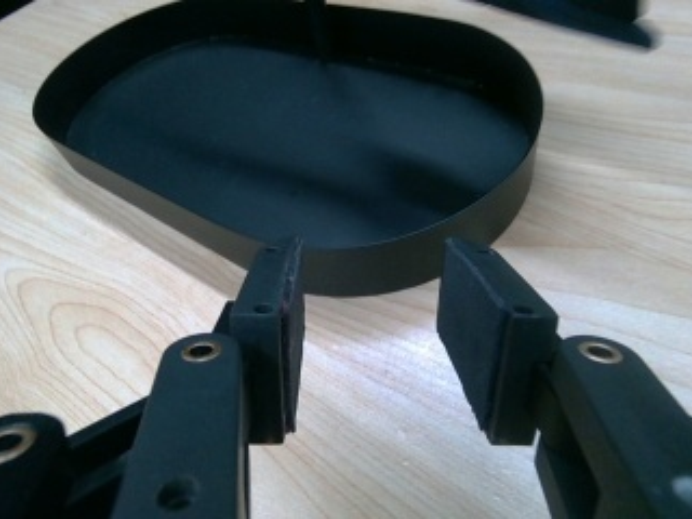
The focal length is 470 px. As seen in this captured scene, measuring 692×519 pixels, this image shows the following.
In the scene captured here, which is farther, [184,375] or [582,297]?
[582,297]

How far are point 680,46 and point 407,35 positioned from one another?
0.443 ft

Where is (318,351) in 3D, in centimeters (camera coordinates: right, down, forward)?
(-1.0, 3.3, 16.8)

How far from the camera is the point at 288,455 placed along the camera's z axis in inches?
5.83

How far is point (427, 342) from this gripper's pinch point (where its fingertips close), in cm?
5.9

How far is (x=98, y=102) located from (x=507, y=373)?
0.326 metres

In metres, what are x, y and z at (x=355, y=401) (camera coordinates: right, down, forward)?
(0.003, 0.047, 0.155)

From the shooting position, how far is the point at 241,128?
0.849 feet

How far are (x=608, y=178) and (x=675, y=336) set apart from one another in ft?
0.237

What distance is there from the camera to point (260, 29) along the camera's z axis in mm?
309

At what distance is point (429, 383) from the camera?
154 mm

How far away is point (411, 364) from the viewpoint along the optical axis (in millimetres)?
159

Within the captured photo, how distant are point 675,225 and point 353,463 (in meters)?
0.143

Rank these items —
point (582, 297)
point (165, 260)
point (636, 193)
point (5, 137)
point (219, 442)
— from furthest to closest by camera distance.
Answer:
point (5, 137) → point (165, 260) → point (636, 193) → point (582, 297) → point (219, 442)

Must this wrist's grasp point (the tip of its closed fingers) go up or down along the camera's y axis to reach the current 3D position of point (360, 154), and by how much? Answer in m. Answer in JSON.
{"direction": "up", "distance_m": 0.057}

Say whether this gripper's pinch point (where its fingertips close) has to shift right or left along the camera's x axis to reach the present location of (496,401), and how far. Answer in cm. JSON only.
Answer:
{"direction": "right", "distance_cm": 1.9}

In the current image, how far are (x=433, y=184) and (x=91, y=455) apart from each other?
0.171 metres

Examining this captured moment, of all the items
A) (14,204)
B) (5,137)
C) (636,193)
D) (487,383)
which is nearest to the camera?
(487,383)

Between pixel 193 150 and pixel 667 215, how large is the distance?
0.222 meters

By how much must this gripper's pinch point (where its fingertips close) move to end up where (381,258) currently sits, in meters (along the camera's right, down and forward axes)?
(0.006, -0.007, 0.046)

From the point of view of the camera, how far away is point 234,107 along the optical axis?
0.897 feet

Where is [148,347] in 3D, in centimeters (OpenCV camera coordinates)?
(-7.8, 3.5, 18.3)

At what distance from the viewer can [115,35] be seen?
0.315 m

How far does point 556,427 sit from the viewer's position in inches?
2.79

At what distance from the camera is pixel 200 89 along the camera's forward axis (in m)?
0.294

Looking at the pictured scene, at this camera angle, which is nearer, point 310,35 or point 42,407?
point 42,407

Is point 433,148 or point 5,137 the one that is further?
point 5,137
